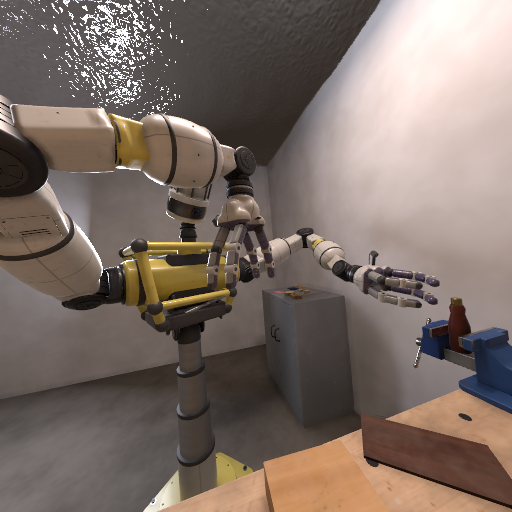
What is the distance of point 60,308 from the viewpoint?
6.976 ft

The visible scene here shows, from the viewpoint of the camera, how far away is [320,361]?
1.409 metres

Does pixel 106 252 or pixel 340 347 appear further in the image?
pixel 106 252

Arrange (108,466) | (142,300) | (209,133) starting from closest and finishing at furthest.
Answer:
(209,133), (142,300), (108,466)

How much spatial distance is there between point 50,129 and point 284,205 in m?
2.287

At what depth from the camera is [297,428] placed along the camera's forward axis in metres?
1.361

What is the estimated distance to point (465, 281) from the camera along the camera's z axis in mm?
803

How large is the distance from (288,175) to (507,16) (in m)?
1.684

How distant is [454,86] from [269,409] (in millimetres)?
2237

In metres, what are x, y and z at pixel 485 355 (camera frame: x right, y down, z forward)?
(0.536, 0.232, 0.441)

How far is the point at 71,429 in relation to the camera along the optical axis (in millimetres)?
1505

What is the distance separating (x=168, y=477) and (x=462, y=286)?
1.849 m

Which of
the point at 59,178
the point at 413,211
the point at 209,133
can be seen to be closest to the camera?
the point at 209,133

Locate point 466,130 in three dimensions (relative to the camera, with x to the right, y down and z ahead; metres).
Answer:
(0.858, -0.511, 0.769)

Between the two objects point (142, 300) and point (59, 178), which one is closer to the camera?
point (142, 300)

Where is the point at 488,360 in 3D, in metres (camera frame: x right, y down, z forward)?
(0.538, 0.242, 0.437)

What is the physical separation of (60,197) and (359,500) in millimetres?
3219

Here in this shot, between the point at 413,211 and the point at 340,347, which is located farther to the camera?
the point at 340,347

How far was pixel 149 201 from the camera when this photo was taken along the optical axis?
2.428 m

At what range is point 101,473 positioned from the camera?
3.799 ft

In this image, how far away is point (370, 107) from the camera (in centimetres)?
117.2

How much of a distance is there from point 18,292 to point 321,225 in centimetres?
323.9

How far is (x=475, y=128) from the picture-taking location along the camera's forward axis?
74.4 centimetres
